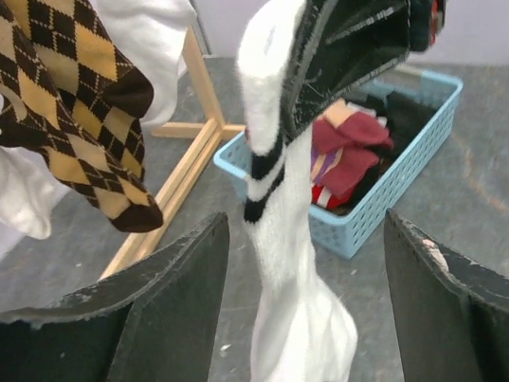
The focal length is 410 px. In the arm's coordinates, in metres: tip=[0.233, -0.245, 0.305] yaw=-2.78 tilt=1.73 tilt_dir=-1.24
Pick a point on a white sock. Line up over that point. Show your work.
White sock: at (305, 332)
Going straight down, the gripper lands at: (305, 219)
Offset right in the image ≈ -0.012 m
Offset up in the image ≈ -0.009 m
Image right, in the arm's axes = (cos(yaw), sin(yaw)) = (cos(-2.78), sin(-2.78)) = (-0.935, -0.354)
Image up, in the arm's axes = (-sin(yaw), cos(yaw)) = (0.354, -0.935)
Move = offset right · image right + offset up · image up = -0.012 · (-0.935, -0.354) + (-0.009) · (0.354, -0.935) = (0.008, 0.013) m
New position = tip + move = (0.233, -0.245) + (0.008, 0.013) = (0.241, -0.232) m
Length of the move = √(0.008² + 0.013²) = 0.015 m
Already lined up (within 0.02 m)? 0.015 < 0.02, so yes
